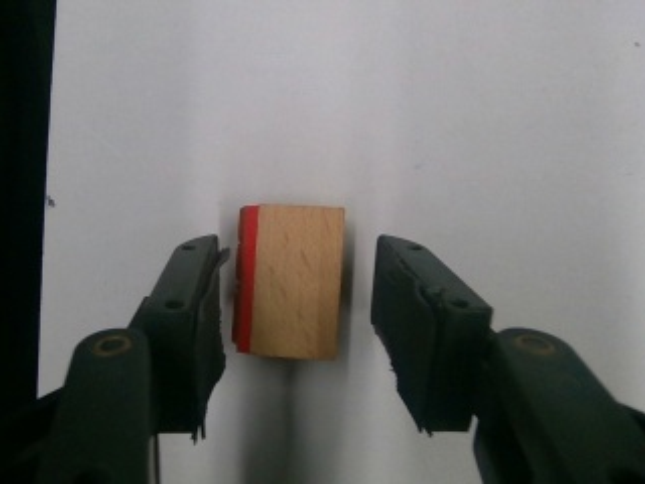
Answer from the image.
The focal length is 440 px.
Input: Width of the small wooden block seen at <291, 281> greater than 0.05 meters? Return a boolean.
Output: False
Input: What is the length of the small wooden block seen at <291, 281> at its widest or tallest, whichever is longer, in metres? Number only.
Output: 0.035
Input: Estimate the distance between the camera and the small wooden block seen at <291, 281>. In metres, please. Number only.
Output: 0.102
